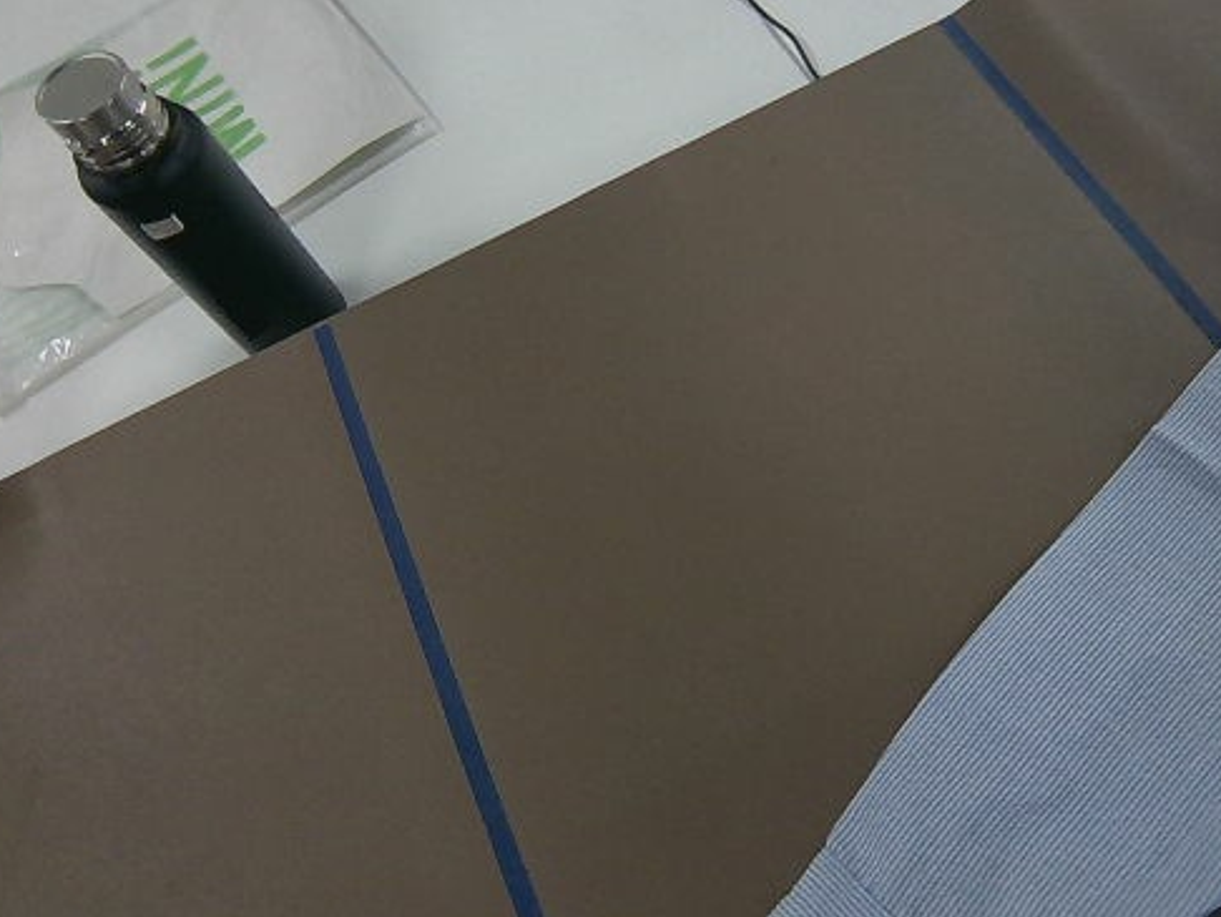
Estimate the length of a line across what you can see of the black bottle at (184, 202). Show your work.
Physical span ≈ 6.6 cm
Endpoints: (141, 246), (230, 158)
Span in the image = √((230 − 141)² + (246 − 158)²) = 125 px
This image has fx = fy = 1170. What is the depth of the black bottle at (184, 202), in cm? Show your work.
Depth = focal length × physical span ÷ span in the image = 1170 × 6.6 ÷ 125 = 61.8 cm
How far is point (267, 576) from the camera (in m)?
0.579
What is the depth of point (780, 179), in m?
0.653
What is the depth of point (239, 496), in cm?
60.3
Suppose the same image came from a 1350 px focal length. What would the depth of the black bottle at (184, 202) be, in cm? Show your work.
Depth = focal length × physical span ÷ span in the image = 1350 × 6.6 ÷ 125 = 71.3 cm
